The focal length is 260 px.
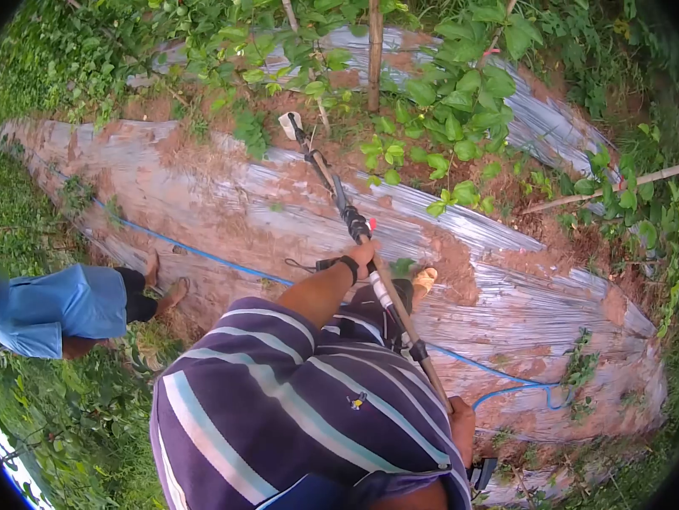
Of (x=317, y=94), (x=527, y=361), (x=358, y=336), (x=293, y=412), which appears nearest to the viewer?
(x=293, y=412)

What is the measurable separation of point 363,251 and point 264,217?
0.870 meters

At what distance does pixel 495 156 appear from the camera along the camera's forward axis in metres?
1.137

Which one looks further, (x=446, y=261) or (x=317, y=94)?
(x=446, y=261)

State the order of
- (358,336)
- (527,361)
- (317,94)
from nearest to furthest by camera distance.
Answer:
(358,336) → (317,94) → (527,361)

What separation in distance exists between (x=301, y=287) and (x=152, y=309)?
3.869 feet

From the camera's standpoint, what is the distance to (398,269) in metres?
1.174

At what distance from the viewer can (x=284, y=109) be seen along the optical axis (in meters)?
1.265

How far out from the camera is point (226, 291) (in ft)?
4.421

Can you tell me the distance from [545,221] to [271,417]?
154.6 cm

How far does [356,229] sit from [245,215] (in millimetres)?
871

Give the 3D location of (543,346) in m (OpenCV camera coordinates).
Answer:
(1.167, 0.539, 1.094)

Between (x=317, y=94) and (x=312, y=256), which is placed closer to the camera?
(x=317, y=94)

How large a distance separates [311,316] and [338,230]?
0.900 m

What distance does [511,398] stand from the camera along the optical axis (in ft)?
3.721

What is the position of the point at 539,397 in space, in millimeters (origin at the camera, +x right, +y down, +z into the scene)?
(1287, 936, 1125)

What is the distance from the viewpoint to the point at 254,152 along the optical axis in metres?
1.178

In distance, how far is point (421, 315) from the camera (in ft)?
4.117

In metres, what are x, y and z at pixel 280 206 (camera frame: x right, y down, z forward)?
(-0.305, -0.252, 1.322)

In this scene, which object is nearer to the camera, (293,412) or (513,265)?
(293,412)

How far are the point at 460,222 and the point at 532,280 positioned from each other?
55.1cm

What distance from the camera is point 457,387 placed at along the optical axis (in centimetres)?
119.8

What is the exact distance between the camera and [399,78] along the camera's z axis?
1.074 m
